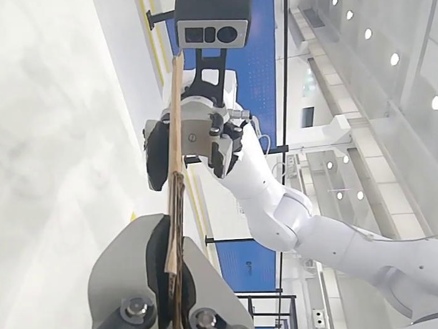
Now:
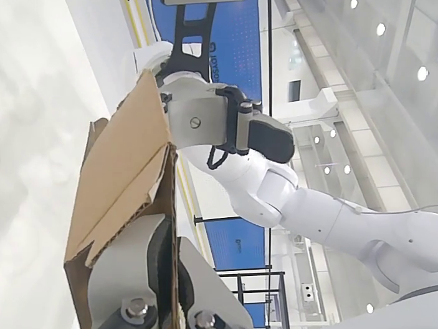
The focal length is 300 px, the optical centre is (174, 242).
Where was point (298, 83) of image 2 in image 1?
[311, 109]
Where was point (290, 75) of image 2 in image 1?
[303, 102]
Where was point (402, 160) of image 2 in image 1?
[416, 187]
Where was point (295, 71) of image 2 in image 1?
[309, 98]
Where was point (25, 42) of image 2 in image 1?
[68, 73]
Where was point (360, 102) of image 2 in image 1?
[373, 130]
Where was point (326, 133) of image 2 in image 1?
[339, 158]
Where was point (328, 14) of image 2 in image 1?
[342, 44]
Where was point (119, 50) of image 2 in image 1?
[140, 75]
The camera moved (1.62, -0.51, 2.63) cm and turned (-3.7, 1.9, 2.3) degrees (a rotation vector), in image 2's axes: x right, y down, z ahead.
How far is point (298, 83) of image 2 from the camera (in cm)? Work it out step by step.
In image 1: (311, 109)
Lens distortion: small
Without the rotation = (311, 109) rotated by (3.7, -1.9, -2.3) degrees = (297, 82)
Shift in x = 297 - 298 = -1 px, too small to triangulate
Estimated depth ~ 587.4 cm
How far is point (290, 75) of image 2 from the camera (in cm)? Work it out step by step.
In image 1: (303, 102)
Lens distortion: small
Without the rotation = (303, 102) rotated by (3.7, -1.9, -2.3) degrees = (289, 75)
Shift in x = 289 - 290 = -1 px, too small to triangulate
Estimated depth ~ 580.1 cm
